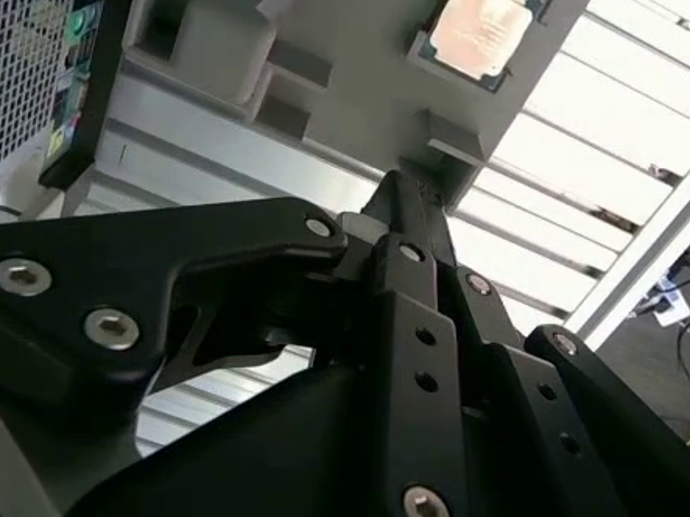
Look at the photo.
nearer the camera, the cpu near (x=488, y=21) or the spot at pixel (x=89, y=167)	cpu near (x=488, y=21)
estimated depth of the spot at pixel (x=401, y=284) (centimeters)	11.0
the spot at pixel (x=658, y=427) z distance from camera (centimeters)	10.3
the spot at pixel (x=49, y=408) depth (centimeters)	6.9
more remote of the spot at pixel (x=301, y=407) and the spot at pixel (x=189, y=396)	spot at pixel (x=189, y=396)
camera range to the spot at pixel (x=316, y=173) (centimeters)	38.6
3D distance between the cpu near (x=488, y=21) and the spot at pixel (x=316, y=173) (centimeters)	13.8
